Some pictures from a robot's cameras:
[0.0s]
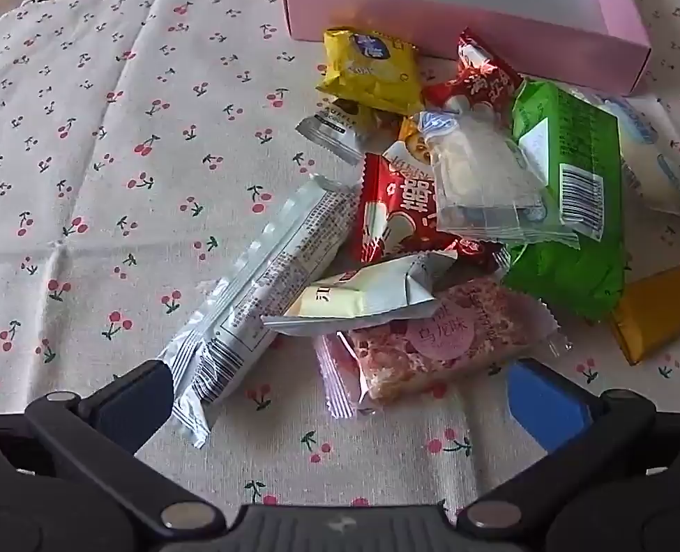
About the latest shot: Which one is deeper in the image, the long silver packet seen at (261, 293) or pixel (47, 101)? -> pixel (47, 101)
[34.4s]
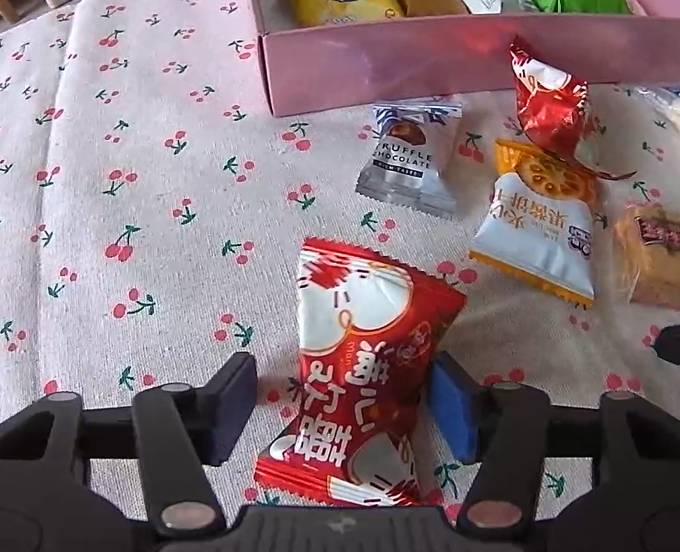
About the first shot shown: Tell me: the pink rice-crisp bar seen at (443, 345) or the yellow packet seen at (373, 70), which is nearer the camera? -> pink rice-crisp bar
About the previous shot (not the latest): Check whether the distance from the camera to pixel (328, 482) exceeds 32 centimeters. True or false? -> False
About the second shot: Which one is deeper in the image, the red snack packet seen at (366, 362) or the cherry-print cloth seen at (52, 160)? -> cherry-print cloth
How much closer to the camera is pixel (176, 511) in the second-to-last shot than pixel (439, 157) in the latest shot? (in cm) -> 13.2
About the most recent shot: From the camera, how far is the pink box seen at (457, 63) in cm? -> 21.6
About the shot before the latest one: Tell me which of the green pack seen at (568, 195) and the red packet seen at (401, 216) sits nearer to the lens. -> green pack
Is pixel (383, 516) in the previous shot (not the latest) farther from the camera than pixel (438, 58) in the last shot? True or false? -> False
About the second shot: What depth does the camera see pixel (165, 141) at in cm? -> 22.2
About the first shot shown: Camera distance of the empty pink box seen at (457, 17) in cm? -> 29.4
